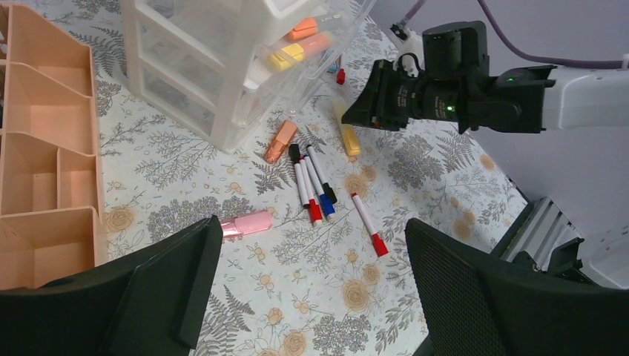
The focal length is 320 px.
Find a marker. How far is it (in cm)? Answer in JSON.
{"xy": [378, 244], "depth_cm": 47.7}
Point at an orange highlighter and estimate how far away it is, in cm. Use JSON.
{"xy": [311, 46], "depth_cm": 39.0}
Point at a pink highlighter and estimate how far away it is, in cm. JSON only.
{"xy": [252, 222], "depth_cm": 40.9}
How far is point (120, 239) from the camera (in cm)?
35.3
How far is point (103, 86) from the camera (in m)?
0.427
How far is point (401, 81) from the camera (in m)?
0.456
